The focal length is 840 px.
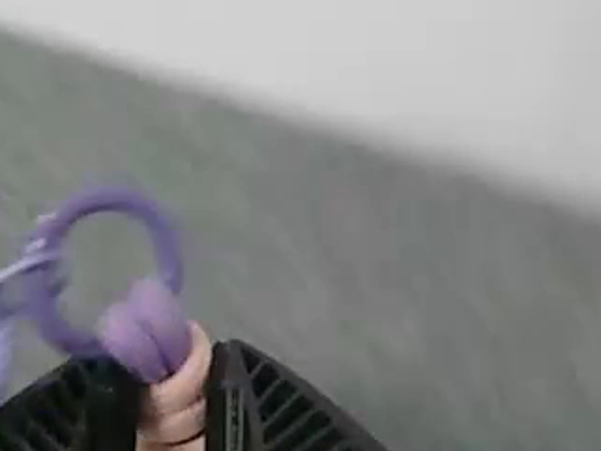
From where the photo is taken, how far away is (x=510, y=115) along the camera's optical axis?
407 mm

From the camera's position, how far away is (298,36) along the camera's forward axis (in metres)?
0.40

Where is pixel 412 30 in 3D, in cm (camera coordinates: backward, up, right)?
(-38.4, 8.8, 5.1)

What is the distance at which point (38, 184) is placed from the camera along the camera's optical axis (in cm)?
34.8

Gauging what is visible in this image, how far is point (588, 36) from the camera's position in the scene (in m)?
0.36

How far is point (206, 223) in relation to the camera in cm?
35.4

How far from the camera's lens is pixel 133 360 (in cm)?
11.7

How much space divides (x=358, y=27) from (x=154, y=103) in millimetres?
101

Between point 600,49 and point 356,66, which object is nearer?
point 600,49

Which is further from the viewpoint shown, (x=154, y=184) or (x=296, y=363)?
(x=154, y=184)

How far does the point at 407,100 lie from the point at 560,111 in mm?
70

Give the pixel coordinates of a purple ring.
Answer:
(109,257)

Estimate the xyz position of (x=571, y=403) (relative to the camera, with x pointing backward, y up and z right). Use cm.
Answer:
(-33.6, -6.8, 10.3)

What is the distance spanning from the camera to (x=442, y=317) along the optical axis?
0.35m

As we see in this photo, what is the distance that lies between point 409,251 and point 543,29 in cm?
11.1

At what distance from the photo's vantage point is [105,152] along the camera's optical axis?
1.203 ft

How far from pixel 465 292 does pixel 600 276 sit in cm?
6.4

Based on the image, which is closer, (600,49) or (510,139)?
(600,49)
